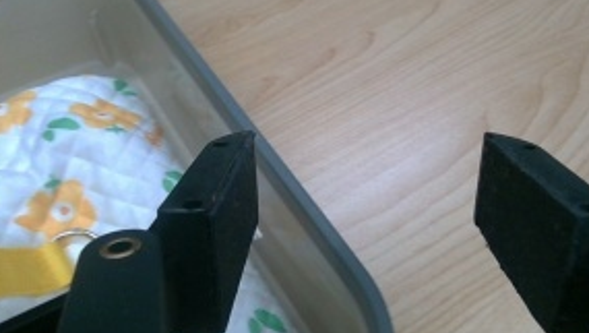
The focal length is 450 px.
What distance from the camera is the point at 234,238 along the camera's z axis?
0.084 m

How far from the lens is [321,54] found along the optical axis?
296 mm

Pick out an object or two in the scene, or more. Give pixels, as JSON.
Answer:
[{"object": "metal ring", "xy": [75, 234]}]

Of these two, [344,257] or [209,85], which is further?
[209,85]

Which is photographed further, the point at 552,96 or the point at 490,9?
the point at 490,9

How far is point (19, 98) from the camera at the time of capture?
21.8 cm

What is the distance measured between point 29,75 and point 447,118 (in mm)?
249

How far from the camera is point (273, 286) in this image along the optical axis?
0.196 metres

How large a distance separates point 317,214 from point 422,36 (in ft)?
0.708

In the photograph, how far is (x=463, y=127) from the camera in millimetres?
266

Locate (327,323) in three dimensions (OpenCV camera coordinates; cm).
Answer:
(1.3, 5.9, 17.1)

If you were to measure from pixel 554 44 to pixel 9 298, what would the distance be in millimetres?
344

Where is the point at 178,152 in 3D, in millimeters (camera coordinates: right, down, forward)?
(-62, -8, 249)

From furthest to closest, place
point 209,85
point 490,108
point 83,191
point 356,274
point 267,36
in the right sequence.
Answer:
point 267,36 > point 490,108 > point 83,191 > point 209,85 > point 356,274

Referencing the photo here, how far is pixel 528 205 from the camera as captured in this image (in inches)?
3.11

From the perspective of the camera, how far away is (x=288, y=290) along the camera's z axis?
0.632 ft

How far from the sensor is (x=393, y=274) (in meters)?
0.220

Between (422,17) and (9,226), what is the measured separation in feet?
0.912
